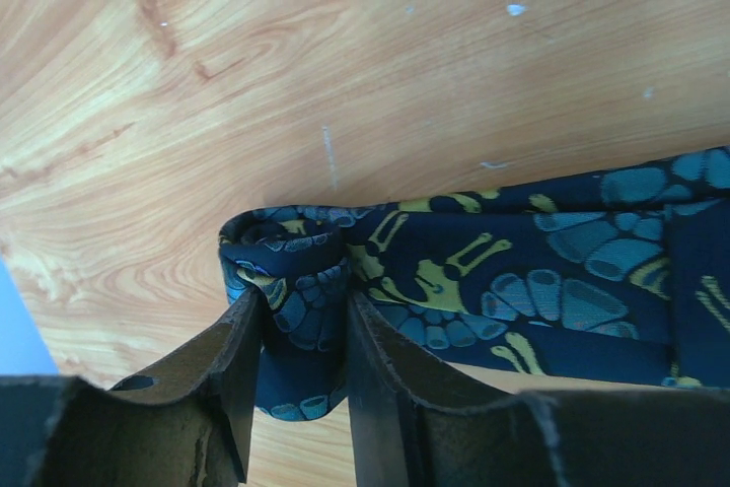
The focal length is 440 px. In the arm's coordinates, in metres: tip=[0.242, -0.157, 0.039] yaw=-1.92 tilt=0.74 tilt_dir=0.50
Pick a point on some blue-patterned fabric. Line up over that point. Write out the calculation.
Blue-patterned fabric: at (558, 276)
Where the gripper would land: (304, 298)
Offset right in the picture ≈ 0.071 m
Offset up in the picture ≈ 0.025 m
Picture right, in the arm's axes = (cos(yaw), sin(yaw)) = (cos(-1.92), sin(-1.92)) = (-0.342, -0.940)
Picture up, in the arm's axes = (-sin(yaw), cos(yaw)) = (0.940, -0.342)
Move = offset right · picture right + offset up · picture up = 0.071 · (-0.342, -0.940) + 0.025 · (0.940, -0.342) = (-0.001, -0.075) m
New position = tip + move = (0.242, -0.157) + (-0.001, -0.075) = (0.241, -0.232) m
Distance to move = √((-0.001)² + (-0.075)²) = 0.075 m
Lined up before the move (within 0.02 m)? 0.075 ≥ 0.02, so no
